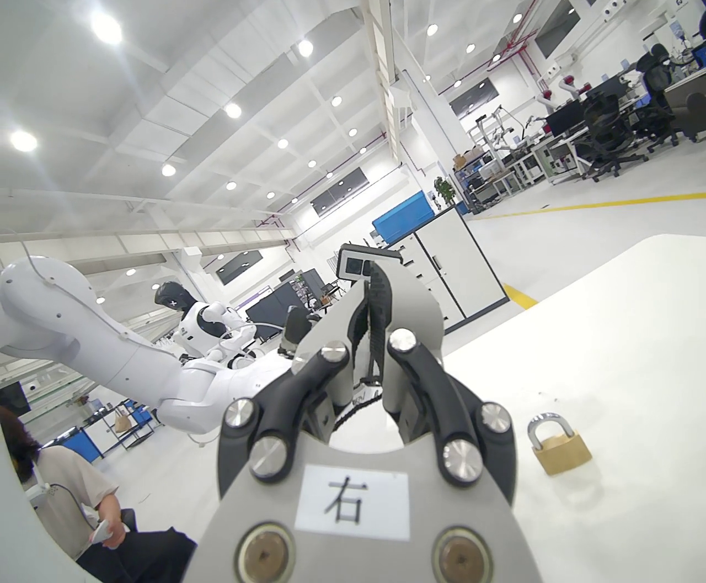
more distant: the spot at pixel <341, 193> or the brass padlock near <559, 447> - the spot at pixel <341, 193>
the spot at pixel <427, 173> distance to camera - 21 ft
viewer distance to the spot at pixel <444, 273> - 7 ft
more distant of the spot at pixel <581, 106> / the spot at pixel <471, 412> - the spot at pixel <581, 106>
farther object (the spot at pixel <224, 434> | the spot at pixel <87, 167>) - the spot at pixel <87, 167>
